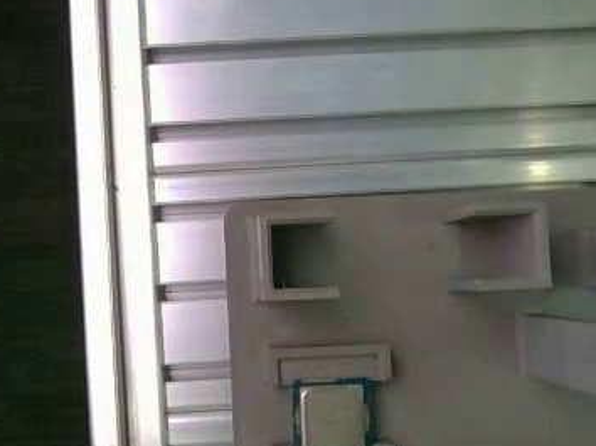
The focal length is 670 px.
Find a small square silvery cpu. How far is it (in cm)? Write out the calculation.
Pixel: (332, 411)
Endpoints: (293, 419), (370, 416)
Size in pixels = sqrt((370 - 293)**2 + (419 - 416)**2) = 77 px
True size ~ 3.6 cm
Depth = focal length * true size / size in pixels = 670 * 3.6 / 77 = 31.3 cm
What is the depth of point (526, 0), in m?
0.34
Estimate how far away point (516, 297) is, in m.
0.33
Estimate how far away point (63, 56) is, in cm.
118.9
